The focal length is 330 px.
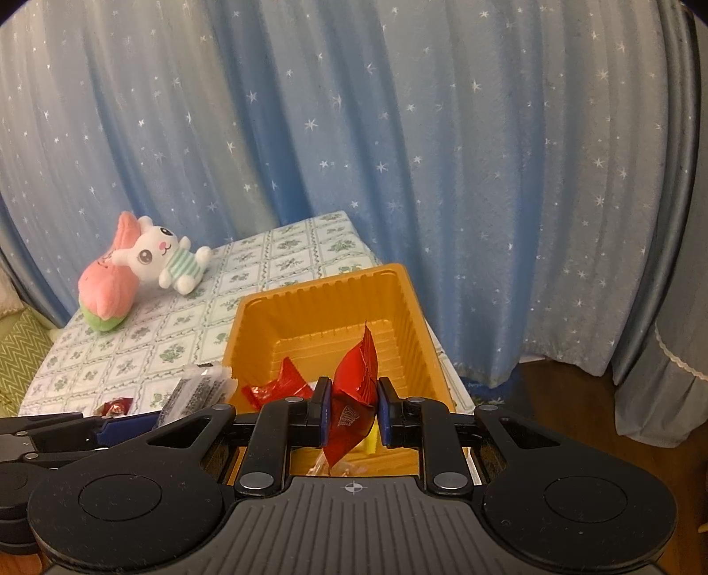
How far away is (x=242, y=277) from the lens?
59.2cm

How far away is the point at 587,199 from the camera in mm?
736

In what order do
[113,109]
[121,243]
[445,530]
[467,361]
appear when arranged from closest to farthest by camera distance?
[445,530] → [121,243] → [113,109] → [467,361]

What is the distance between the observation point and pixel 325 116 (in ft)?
2.136

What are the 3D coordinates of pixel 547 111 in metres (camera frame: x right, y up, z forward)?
(0.484, 0.485, 0.618)

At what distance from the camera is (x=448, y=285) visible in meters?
0.907

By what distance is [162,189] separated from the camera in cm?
75.2

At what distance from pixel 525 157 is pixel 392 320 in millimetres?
576

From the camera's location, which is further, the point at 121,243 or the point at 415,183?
the point at 415,183

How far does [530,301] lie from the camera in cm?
99.8

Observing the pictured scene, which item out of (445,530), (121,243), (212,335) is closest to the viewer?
(445,530)

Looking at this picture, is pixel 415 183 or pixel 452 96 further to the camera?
pixel 415 183

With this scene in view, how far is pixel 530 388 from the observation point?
1099mm

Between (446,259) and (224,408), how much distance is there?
2.756 feet

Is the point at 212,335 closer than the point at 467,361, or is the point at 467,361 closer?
the point at 212,335

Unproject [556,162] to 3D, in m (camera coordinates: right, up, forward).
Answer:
(0.543, 0.381, 0.702)

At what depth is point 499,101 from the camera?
55.3 centimetres

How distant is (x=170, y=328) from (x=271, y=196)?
0.398m

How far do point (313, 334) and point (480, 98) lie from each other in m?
0.594

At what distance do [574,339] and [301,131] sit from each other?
3.706 feet

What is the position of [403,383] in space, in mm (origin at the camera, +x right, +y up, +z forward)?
(53, -81, 339)

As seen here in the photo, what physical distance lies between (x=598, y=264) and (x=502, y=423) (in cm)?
105.2

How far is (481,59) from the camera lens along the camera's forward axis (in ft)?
1.672
